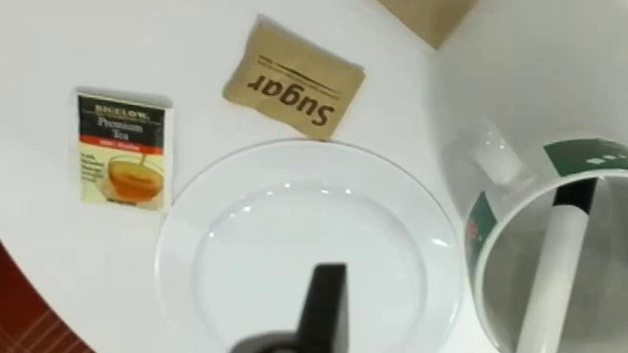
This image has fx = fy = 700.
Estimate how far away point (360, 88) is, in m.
0.383
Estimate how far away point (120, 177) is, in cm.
39.4
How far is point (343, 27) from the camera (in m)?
0.369
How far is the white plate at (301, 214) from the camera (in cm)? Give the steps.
Real span: about 18.0 cm
Opposite edges: (166, 218), (459, 289)
Apparent span = sqrt((459 - 166)^2 + (289 - 218)^2) = 301 px
Depth = focal length * real span / apparent span = 700 * 18.0 / 301 = 41.9 cm
